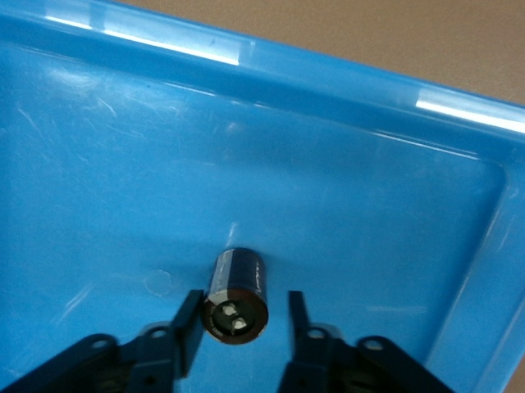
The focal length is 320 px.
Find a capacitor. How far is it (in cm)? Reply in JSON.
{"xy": [236, 295], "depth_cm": 13.7}
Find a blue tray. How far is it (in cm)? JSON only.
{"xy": [328, 74], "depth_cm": 13.0}
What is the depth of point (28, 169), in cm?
16.2
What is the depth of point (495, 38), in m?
0.150
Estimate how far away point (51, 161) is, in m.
0.161
